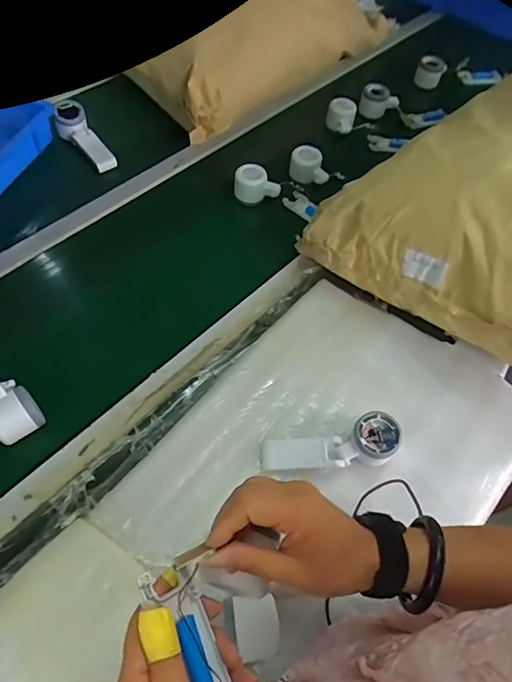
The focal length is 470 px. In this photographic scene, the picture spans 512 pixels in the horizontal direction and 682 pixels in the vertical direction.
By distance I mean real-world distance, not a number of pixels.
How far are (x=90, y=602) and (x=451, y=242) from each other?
588 mm

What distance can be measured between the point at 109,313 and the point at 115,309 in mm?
12

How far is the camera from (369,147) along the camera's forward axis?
3.150ft

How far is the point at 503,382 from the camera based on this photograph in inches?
26.86

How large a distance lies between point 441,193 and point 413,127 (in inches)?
18.83

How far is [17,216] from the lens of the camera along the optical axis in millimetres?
832

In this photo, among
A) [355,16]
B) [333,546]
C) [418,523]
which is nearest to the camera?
[333,546]

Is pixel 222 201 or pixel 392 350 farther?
pixel 222 201

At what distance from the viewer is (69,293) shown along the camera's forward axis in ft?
2.62

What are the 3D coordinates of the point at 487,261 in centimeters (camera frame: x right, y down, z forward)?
(28.3, -9.7, 57.6)

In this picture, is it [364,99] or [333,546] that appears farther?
[364,99]

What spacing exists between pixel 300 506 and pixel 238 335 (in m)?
0.40

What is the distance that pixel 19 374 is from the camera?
2.586 ft

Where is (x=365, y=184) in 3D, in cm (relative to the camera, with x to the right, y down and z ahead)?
(15.6, -22.4, 67.4)

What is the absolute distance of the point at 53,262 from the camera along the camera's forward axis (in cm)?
79.0

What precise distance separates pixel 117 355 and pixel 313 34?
0.73m

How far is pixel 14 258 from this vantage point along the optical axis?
0.79 meters

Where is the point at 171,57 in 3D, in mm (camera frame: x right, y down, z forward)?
(-155, -523, 870)

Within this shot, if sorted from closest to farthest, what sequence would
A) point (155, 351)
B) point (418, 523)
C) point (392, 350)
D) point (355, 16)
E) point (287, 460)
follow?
point (418, 523)
point (287, 460)
point (392, 350)
point (155, 351)
point (355, 16)

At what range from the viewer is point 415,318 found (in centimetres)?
71.7

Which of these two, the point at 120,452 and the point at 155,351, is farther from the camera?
the point at 155,351

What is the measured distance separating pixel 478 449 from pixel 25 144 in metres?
0.91

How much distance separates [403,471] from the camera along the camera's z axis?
0.60 meters
